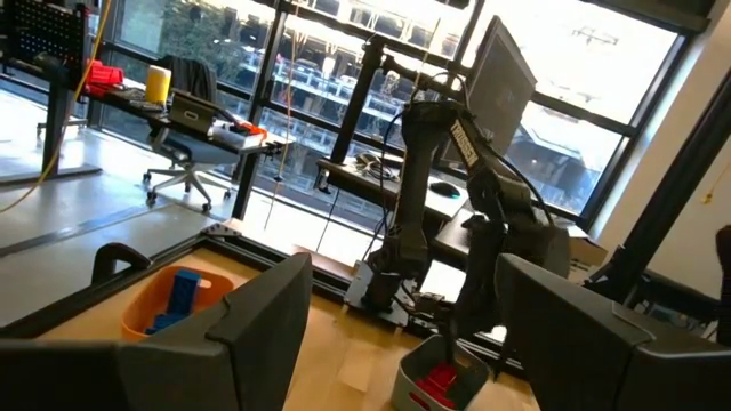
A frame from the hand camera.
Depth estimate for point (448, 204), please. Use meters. 1.23
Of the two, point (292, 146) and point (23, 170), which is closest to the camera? point (23, 170)
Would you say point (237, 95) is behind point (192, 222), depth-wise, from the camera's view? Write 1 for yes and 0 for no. 1
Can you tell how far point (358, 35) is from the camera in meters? 3.35
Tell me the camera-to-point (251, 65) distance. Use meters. 3.53
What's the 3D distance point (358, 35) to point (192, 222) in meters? 2.16
